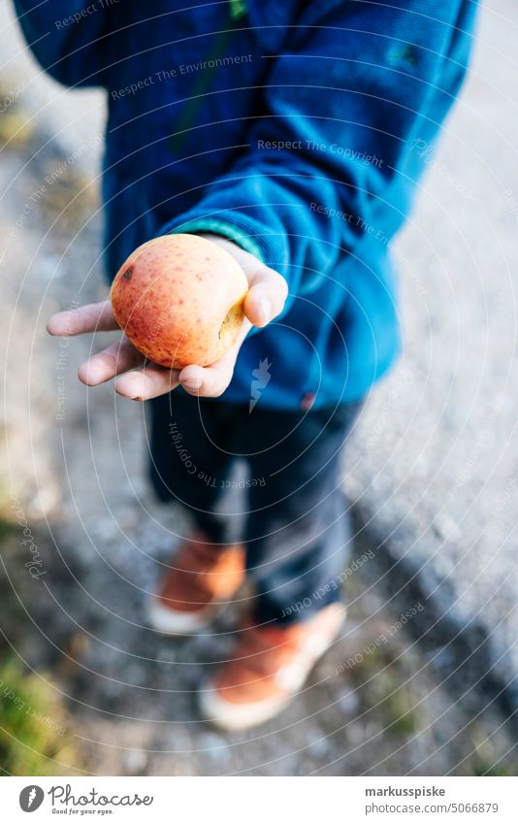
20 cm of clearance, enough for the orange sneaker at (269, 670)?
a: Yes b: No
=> a
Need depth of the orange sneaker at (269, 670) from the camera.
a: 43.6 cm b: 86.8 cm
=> b
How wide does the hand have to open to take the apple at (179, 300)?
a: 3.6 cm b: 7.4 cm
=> b
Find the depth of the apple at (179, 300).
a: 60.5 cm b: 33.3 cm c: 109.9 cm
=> a
